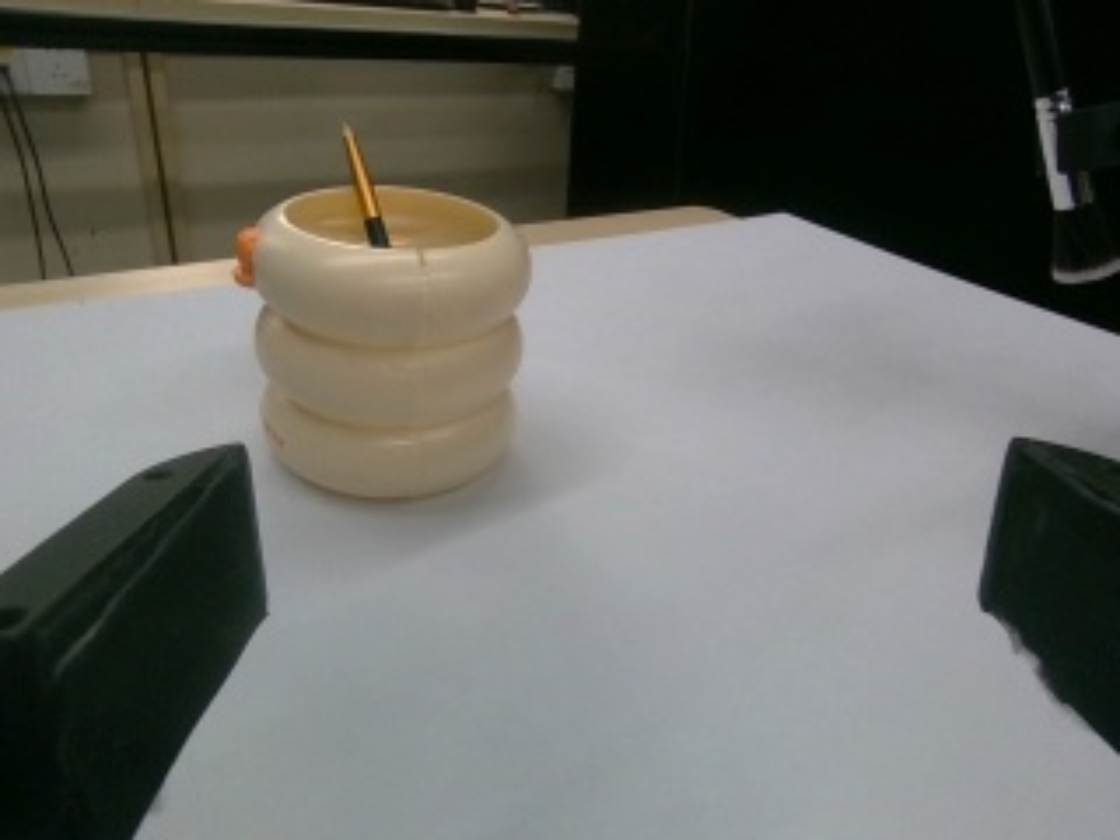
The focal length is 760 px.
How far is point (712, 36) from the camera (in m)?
1.416
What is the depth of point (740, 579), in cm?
27.8
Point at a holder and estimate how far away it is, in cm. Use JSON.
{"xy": [390, 344], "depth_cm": 25.5}
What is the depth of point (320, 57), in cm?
109.8
